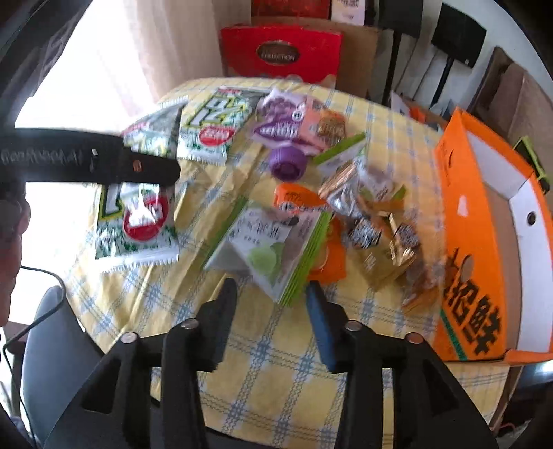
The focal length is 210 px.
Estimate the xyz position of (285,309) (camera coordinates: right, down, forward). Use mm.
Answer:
(9, 52, 131)

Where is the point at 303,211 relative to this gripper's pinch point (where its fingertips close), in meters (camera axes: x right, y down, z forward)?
(0.022, -0.049, 0.020)

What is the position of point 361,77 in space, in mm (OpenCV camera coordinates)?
(265, -447, 465)

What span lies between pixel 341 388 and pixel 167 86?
19.30 inches

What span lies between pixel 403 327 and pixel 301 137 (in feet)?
0.58

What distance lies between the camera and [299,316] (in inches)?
5.08

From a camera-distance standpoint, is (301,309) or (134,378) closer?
(134,378)

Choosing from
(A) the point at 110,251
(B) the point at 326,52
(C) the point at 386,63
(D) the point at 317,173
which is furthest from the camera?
(C) the point at 386,63

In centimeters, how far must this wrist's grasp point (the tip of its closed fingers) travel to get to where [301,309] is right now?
2.4

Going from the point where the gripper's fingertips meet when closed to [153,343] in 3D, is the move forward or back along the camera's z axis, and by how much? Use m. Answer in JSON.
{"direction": "back", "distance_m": 0.066}

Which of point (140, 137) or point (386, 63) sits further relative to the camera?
point (386, 63)

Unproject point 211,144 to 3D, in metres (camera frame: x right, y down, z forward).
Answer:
(-0.059, -0.084, 0.193)

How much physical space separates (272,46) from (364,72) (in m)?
0.27

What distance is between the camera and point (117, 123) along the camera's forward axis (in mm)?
340

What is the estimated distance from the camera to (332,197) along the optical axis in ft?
0.49

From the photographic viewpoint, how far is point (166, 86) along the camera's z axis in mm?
302

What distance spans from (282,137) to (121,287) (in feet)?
0.62

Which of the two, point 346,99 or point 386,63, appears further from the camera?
point 386,63

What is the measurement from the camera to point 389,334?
11.8 centimetres

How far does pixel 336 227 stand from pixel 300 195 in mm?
37

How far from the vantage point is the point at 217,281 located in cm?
14.0

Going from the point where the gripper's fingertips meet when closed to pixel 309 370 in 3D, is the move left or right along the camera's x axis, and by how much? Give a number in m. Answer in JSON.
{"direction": "right", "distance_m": 0.023}

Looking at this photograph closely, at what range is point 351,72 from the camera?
46.4cm

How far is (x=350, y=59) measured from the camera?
0.43m

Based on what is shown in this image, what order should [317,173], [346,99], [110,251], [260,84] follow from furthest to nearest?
[260,84] > [346,99] > [317,173] > [110,251]

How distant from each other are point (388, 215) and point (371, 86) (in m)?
0.88

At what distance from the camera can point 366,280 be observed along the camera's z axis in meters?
0.14
